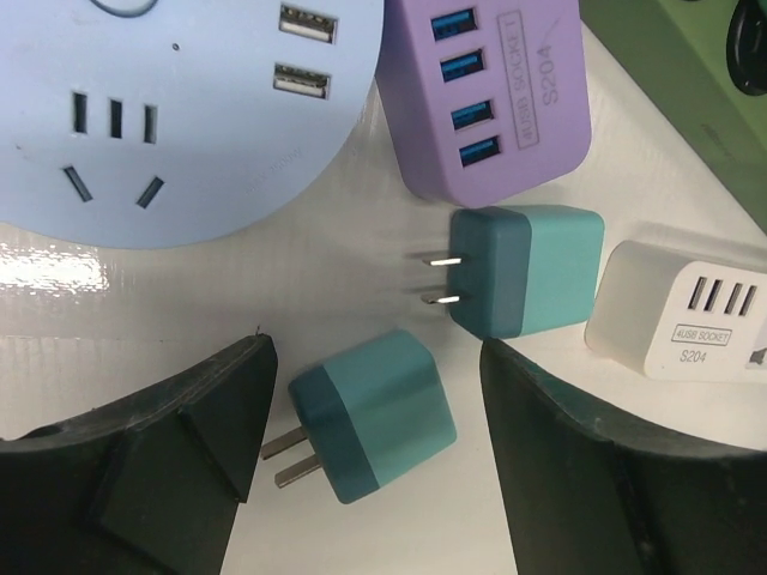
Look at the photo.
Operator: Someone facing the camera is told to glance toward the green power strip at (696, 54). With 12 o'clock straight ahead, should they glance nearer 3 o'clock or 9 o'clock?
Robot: 9 o'clock.
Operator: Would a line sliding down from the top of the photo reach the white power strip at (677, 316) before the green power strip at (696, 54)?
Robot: No.
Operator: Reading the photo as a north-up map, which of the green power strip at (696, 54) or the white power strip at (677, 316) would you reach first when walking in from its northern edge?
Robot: The green power strip.
